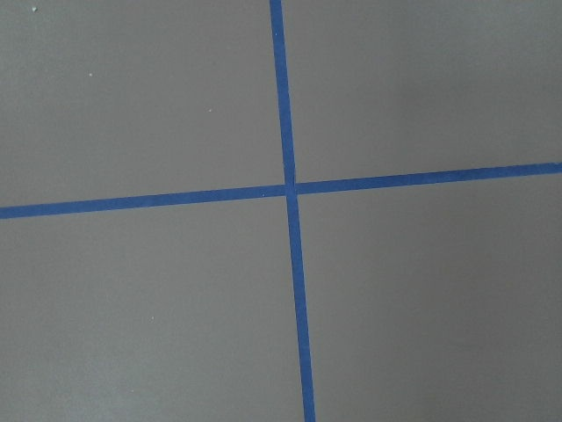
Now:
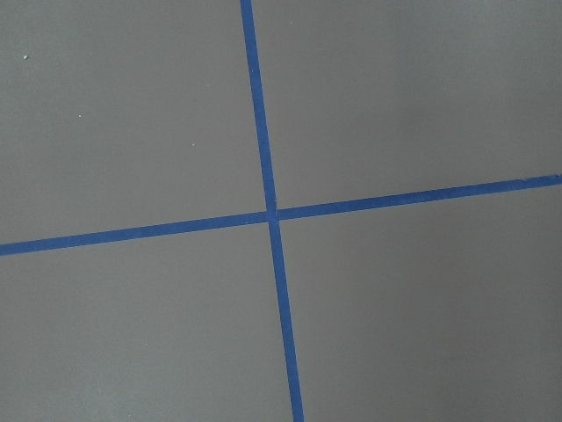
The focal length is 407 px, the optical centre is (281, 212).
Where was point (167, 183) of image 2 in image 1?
[181, 150]
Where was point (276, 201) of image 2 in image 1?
[295, 175]
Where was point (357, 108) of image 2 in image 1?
[386, 79]
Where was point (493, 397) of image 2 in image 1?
[509, 388]
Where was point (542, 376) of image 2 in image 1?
[561, 368]
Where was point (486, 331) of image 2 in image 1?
[507, 320]
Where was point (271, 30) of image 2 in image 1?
out of view
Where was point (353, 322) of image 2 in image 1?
[369, 304]
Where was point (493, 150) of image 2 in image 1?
[525, 131]
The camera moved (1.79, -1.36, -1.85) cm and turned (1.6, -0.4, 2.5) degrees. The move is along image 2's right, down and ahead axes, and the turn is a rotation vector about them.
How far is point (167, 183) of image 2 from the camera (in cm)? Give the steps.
In image 1: (181, 150)
Lens distortion: small
With the camera's turn undone = (181, 150) rotated by (-1.6, 0.4, -2.5) degrees = (182, 166)
Disparity in y = 166 − 183 = -17 px
Pixels from centre = 166 − 212 = -46 px
Depth = (focal length × move down − pixels from centre × move ahead) ÷ disparity = (407 × (-1.36) − (-46) × (-1.85)) ÷ (-17) = (-553.52 − 85.1) ÷ (-17) = -638.62 ÷ (-17) = 37.6 cm
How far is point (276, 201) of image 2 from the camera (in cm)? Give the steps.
In image 1: (295, 175)
Lens distortion: small
With the camera's turn undone = (295, 175) rotated by (-1.6, 0.4, -2.5) degrees = (296, 186)
Disparity in x = 296 − 276 = 20 px
Pixels from centre = 296 − 281 = 15 px
Depth = (focal length × move right − pixels from centre × move ahead) ÷ disparity = (407 × 1.79 − 15 × (-1.85)) ÷ 20 = (728.53 − (-27.75)) ÷ 20 = 756.28 ÷ 20 = 37.8 cm
